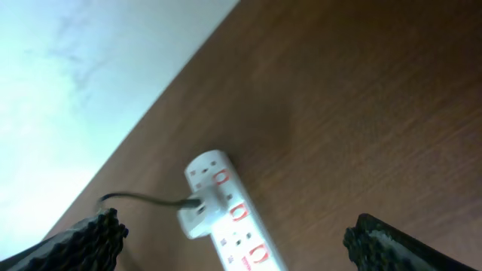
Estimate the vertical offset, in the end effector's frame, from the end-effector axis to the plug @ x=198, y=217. 0.157 m down
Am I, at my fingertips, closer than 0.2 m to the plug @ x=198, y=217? No
